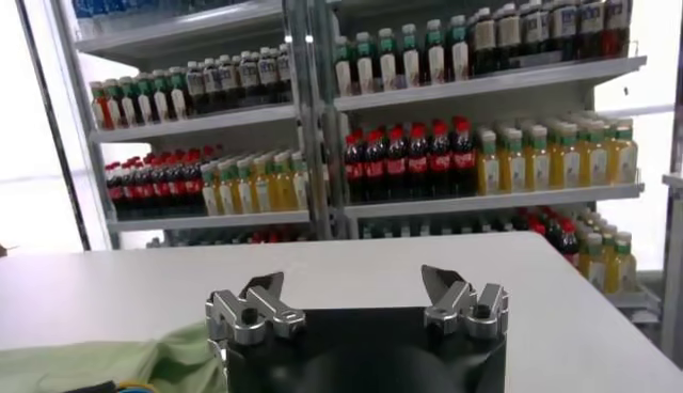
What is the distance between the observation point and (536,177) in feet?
3.508

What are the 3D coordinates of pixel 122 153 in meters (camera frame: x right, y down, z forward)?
(-1.332, -0.283, 2.096)

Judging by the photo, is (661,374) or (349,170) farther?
(349,170)

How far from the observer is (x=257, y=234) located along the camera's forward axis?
138.8 centimetres

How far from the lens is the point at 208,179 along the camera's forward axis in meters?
1.304

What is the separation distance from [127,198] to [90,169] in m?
1.125

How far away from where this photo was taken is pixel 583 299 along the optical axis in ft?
1.262

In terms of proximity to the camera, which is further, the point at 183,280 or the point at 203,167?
the point at 203,167

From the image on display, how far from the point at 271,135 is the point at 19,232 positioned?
2131 millimetres

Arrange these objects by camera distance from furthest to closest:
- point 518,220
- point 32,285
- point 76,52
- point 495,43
point 76,52 > point 518,220 > point 495,43 > point 32,285

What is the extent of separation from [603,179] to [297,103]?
0.939 metres

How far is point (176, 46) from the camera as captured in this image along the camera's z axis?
4.712 ft

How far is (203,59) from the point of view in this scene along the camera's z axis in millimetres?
1565

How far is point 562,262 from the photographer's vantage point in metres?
0.474

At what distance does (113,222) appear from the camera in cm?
141.5

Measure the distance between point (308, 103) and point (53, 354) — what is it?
0.838m

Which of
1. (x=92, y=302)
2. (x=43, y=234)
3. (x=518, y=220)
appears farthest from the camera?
(x=43, y=234)

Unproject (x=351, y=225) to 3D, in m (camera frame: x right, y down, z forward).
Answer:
(0.022, 0.089, 1.267)

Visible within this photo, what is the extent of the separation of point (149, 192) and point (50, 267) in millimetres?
671

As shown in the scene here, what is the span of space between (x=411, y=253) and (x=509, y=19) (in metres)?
0.853

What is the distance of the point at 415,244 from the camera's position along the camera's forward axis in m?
0.608

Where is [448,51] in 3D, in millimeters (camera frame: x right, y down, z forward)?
(322, -463, 1097)
